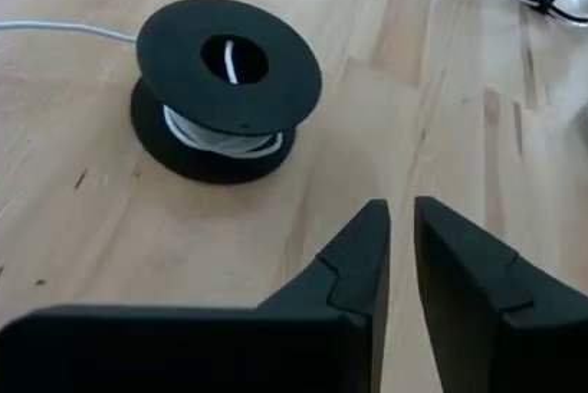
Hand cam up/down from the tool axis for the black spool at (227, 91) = Up.
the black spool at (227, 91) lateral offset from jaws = Left: 0.052 metres.
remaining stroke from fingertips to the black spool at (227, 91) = 0.055 metres.
